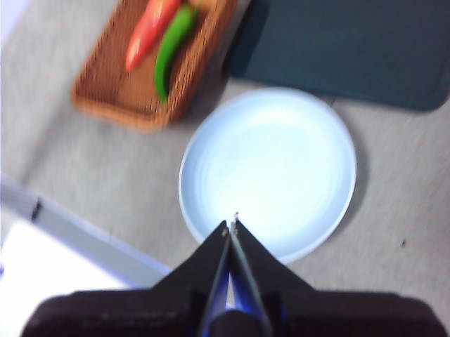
Prompt: How much should the hand move up or down, in its own frame, to line up with the pepper?
A: down by 6.7 centimeters
B: up by 6.7 centimeters
Response: B

Prompt: Must the end effector translate rightward to align with the pepper?
A: Yes
B: No
Response: B

Prompt: Say how far the tool tip is from the blue plate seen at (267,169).
A: 24.7 centimeters
B: 44.2 centimeters
Response: A

Prompt: What's the camera depth reading for the pepper?
A: 45.4 centimeters
B: 78.8 centimeters
Response: A

